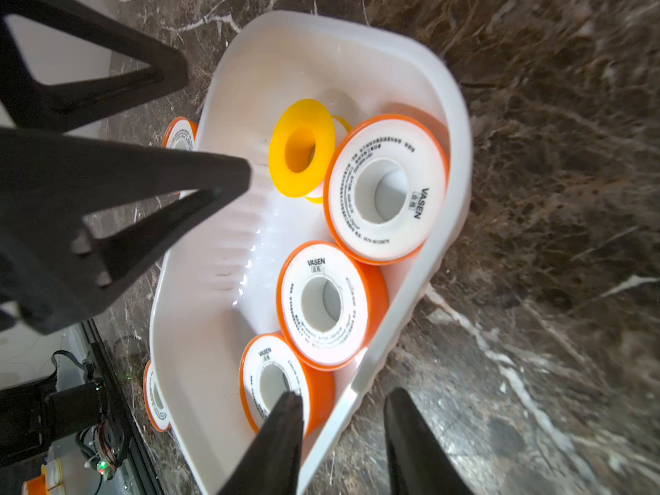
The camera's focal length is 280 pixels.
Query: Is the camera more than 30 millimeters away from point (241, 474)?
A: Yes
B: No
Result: A
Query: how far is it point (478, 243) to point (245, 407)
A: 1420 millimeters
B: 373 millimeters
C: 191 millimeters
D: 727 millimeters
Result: C
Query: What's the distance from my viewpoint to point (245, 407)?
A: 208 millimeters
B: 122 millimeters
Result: A
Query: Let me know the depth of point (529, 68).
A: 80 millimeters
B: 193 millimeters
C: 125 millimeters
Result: C
